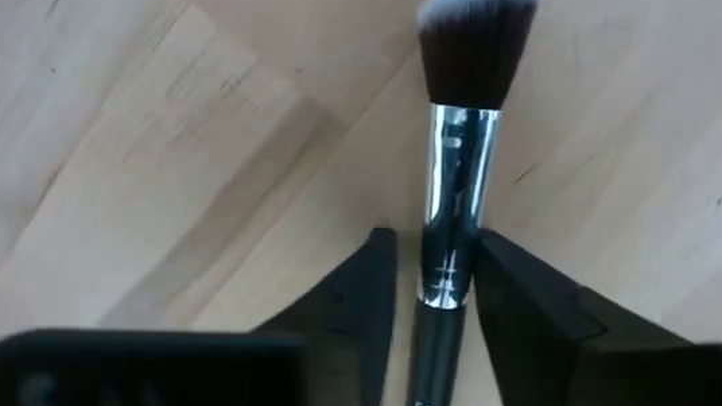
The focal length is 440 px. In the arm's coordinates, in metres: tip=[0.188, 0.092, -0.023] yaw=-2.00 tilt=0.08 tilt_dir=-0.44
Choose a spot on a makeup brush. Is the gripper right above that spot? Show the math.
Makeup brush: at (460, 157)
Where the gripper would land: (425, 249)
Gap right in the picture ≈ 0.005 m
Gap up in the picture ≈ 0.028 m
Picture right, in the arm's axes = (cos(yaw), sin(yaw)) = (cos(-2.00), sin(-2.00)) = (-0.416, -0.909)
Picture up, in the arm's axes = (-sin(yaw), cos(yaw)) = (0.909, -0.416)
Move = gap right × picture right + gap up × picture up = 0.005 × (-0.416, -0.909) + 0.028 × (0.909, -0.416) = (0.023, -0.016) m
Target = tip + move = (0.188, 0.092) + (0.023, -0.016) = (0.211, 0.076) m
Distance to move = √(0.023² + (-0.016)²) = 0.028 m
Lined up (within 0.02 m)? 0.028 ≥ 0.02, so no
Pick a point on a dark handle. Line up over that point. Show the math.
Dark handle: at (437, 351)
Where the gripper would land: (425, 249)
Gap right in the picture ≈ 0.002 m
Gap up in the picture ≈ -0.017 m
Picture right, in the arm's axes = (cos(yaw), sin(yaw)) = (cos(-2.00), sin(-2.00)) = (-0.416, -0.909)
Picture up, in the arm's axes = (-sin(yaw), cos(yaw)) = (0.909, -0.416)
Move = gap right × picture right + gap up × picture up = 0.002 × (-0.416, -0.909) + (-0.017) × (0.909, -0.416) = (-0.016, 0.005) m
Target = tip + move = (0.188, 0.092) + (-0.016, 0.005) = (0.172, 0.097) m
Distance to move = √((-0.016)² + 0.005²) = 0.017 m
Lined up before moving (within 0.02 m)? 0.017 < 0.02, so yes
